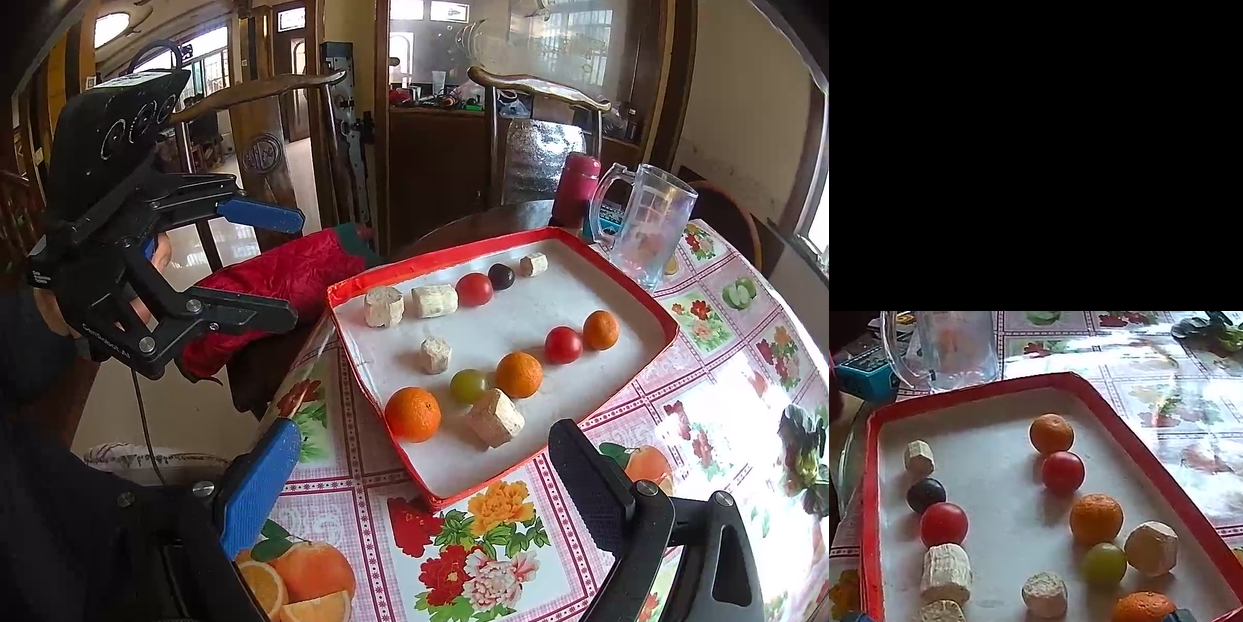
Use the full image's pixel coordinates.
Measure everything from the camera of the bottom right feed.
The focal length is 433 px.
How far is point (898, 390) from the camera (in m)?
0.485
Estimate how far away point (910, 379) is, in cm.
40.8
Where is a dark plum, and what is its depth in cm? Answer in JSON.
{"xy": [925, 494], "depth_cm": 30.3}
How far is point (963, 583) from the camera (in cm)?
23.6
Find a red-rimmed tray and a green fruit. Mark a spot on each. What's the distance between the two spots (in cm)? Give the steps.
Red-rimmed tray: pixel (1200, 524), depth ≈ 25.3 cm
Green fruit: pixel (1103, 563), depth ≈ 24.1 cm
Difference in the image plane ≈ 6.9 cm
Depth difference = 25.3 − 24.1 = 1.2 cm
Total distance = √(difference in the image plane² + depth difference²) = √(6.9² + 1.2²) = 7.0 cm
